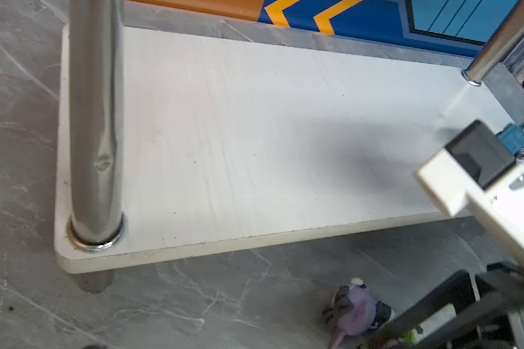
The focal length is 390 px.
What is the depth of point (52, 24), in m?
0.395
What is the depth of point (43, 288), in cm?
25.3
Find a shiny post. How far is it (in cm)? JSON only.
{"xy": [88, 189], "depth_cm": 18.2}
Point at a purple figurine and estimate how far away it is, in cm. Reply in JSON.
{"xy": [357, 311], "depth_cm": 28.7}
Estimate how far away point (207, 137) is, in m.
0.294
